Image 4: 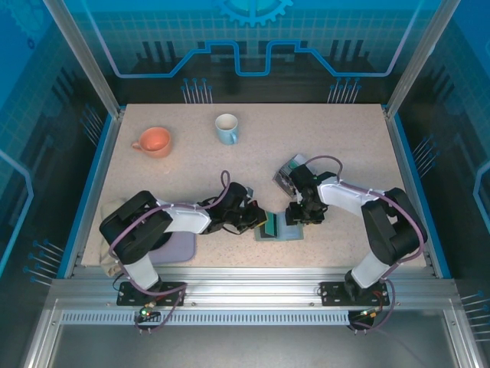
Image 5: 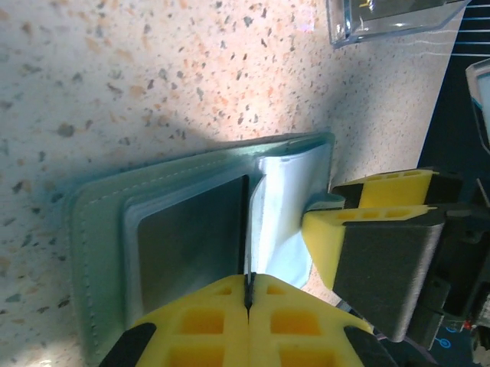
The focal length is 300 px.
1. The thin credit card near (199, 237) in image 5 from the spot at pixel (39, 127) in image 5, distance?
62 mm
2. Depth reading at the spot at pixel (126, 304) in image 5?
91 mm
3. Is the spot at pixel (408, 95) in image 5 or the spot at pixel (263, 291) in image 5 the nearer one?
The spot at pixel (263, 291) in image 5
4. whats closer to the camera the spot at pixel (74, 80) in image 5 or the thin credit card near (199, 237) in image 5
The spot at pixel (74, 80) in image 5
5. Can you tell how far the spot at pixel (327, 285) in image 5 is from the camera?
146 mm
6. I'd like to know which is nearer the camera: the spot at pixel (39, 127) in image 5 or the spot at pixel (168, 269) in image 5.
The spot at pixel (39, 127) in image 5
